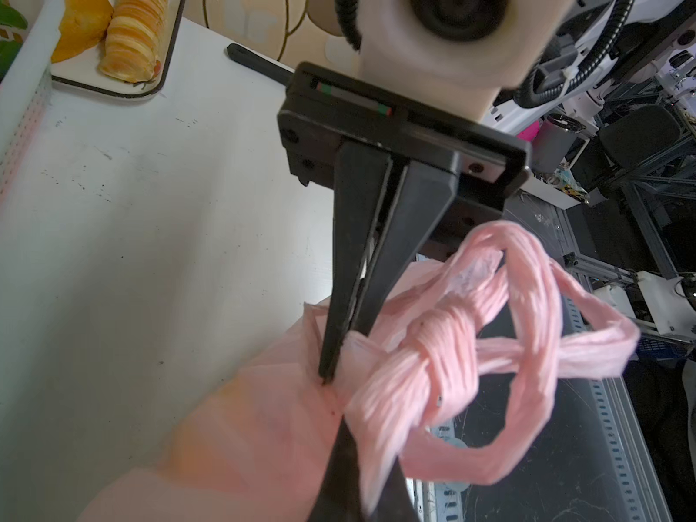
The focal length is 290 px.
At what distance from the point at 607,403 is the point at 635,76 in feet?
1.696

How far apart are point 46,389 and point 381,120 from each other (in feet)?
1.113

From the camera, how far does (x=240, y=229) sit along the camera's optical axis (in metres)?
0.379

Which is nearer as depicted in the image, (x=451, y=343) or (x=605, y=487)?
(x=451, y=343)

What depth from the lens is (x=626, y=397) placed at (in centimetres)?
54.8

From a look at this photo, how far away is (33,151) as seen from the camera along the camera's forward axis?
32.5cm

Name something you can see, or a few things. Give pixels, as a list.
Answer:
- knot (436,334)

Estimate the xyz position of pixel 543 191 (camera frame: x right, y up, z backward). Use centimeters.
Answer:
(48.2, 15.9, -68.6)

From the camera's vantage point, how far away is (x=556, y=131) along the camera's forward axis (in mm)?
640

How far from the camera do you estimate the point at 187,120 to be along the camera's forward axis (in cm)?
41.1

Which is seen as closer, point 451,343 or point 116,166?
point 451,343

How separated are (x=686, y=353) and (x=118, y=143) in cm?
124.7

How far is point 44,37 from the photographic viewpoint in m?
0.266

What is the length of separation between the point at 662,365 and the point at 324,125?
1.021 meters

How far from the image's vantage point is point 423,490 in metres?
0.337

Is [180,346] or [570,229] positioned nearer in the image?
[180,346]

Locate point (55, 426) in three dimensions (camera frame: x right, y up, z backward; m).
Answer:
(-0.238, -0.127, -0.252)

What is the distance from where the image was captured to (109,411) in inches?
10.55
